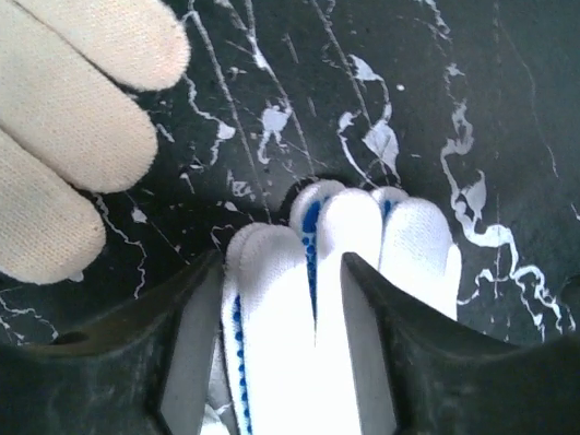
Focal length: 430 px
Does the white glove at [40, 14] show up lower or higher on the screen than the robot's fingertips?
higher
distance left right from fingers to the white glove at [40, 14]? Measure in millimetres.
64 mm left
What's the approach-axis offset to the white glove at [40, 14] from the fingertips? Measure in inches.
around 1.1 in
